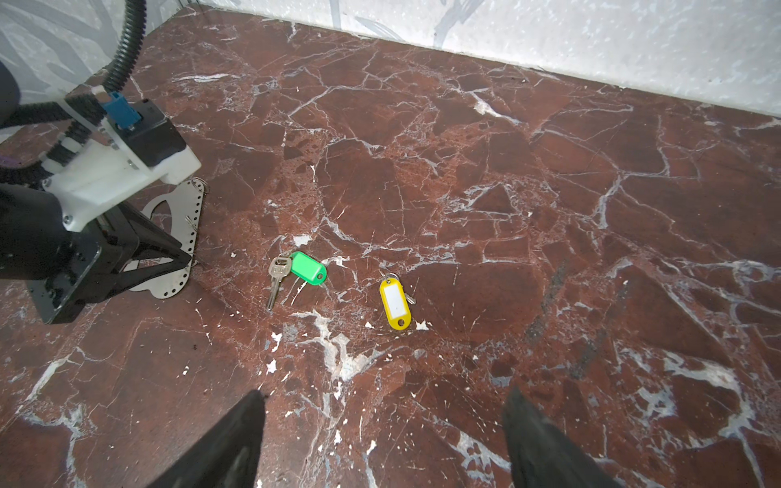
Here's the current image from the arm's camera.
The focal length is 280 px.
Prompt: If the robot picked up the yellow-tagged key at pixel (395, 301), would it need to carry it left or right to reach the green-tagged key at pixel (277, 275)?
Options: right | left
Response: left

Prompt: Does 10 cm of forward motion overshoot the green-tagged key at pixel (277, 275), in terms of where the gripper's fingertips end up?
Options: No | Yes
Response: No

